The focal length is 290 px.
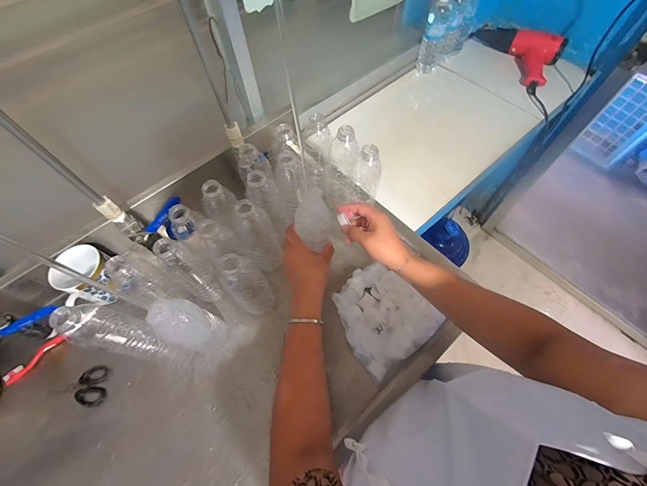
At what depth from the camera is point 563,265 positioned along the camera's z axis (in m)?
1.612

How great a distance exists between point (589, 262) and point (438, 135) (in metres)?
1.251

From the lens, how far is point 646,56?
30.40 inches

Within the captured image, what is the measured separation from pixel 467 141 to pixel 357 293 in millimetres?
816

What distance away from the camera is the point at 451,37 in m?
0.913

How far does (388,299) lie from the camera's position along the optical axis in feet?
1.816

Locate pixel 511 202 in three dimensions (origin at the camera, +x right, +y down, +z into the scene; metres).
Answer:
(0.972, -0.208, 1.502)

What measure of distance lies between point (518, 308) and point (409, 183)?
3.019ft

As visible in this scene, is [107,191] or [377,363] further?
[107,191]

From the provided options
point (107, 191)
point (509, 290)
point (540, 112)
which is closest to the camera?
point (107, 191)

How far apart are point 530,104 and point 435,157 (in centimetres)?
33.7

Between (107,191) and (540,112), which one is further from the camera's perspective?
(540,112)

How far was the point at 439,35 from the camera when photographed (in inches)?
34.36

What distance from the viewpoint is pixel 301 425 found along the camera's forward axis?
13.71 inches

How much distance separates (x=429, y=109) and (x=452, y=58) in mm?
164

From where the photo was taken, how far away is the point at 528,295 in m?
1.537

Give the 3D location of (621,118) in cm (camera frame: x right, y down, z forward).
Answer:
(162.4, -67.7, 158.3)

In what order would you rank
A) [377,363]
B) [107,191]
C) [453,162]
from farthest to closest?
[453,162] → [107,191] → [377,363]

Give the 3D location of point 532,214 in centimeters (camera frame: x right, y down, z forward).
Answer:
(117.5, -16.1, 163.1)

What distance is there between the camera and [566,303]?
1.481 metres

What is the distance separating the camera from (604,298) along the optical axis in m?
1.575

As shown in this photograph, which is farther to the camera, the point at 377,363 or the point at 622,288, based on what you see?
the point at 622,288

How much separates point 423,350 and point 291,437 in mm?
295
